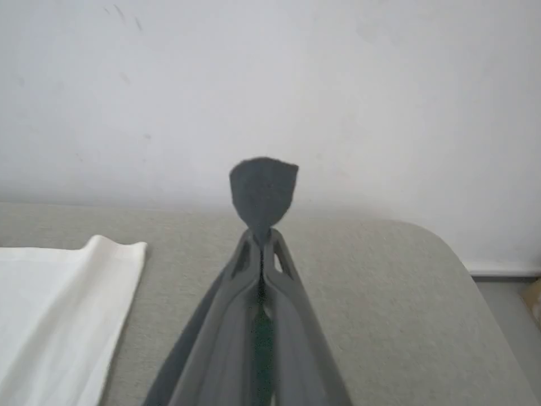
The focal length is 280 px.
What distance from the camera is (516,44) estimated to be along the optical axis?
1.144 feet

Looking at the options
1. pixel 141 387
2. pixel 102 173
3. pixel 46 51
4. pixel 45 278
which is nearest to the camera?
pixel 141 387

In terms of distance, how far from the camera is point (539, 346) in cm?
61.7

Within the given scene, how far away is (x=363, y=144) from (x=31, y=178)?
58.8 cm

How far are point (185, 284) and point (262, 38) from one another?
304 millimetres

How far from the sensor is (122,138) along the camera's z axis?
0.442 m

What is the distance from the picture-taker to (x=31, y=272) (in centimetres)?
28.2

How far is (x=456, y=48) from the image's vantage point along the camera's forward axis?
35.4 cm

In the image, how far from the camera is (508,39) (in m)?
0.346

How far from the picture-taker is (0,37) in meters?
0.342

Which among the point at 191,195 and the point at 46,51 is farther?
the point at 191,195

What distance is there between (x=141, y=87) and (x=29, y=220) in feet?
0.756

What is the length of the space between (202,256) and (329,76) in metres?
0.286

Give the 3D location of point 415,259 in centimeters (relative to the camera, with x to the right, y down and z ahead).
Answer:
(18.9, 7.4, 35.8)

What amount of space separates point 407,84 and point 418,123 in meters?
0.067

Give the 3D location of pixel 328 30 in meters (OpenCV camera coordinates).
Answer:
(0.069, -0.205, 0.345)

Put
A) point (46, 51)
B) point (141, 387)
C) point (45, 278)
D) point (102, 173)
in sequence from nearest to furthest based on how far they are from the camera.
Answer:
point (141, 387) → point (45, 278) → point (46, 51) → point (102, 173)

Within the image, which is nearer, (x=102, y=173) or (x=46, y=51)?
(x=46, y=51)

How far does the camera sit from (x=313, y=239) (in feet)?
1.198

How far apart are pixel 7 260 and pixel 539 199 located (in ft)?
2.765

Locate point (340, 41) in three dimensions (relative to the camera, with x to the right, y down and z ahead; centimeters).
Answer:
(8.5, -19.6, 35.2)

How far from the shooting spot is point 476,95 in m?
0.393
